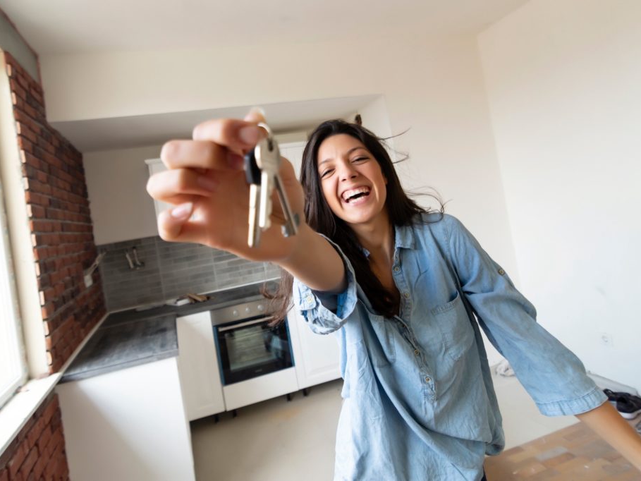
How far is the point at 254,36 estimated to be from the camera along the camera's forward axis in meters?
2.46

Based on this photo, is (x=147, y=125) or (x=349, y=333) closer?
(x=349, y=333)

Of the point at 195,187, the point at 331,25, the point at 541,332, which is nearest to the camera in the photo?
the point at 195,187

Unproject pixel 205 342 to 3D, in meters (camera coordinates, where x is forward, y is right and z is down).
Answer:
(2.81, -0.84, 0.75)

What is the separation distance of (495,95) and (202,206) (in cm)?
314

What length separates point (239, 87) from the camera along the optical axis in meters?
2.56

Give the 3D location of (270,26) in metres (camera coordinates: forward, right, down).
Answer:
(2.38, -0.31, -1.32)

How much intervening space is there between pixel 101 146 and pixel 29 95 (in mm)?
972

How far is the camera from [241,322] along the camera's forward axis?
2940mm

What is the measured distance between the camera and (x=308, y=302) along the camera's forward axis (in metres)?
0.71

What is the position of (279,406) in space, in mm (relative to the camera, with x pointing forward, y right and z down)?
(3037, -324, 1306)

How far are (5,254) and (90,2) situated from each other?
4.14ft

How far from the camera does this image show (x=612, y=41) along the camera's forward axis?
2197 mm

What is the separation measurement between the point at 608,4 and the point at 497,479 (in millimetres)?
2490

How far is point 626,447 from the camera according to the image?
78 cm

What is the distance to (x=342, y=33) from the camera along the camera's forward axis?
2.65m

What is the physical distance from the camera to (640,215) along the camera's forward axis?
2.23 metres

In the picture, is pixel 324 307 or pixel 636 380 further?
pixel 636 380

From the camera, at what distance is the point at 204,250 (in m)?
3.44

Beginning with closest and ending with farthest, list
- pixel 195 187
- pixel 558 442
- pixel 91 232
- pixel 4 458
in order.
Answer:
pixel 195 187
pixel 4 458
pixel 558 442
pixel 91 232

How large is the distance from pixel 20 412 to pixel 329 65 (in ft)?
8.48

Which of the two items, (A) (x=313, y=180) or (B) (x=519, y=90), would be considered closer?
(A) (x=313, y=180)

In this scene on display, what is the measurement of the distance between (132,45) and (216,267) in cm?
185
